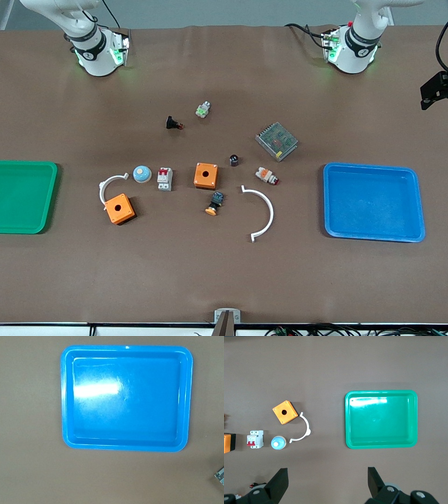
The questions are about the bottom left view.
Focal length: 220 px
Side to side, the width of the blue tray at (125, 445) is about 0.334 meters.
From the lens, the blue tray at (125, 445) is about 0.605 meters away.
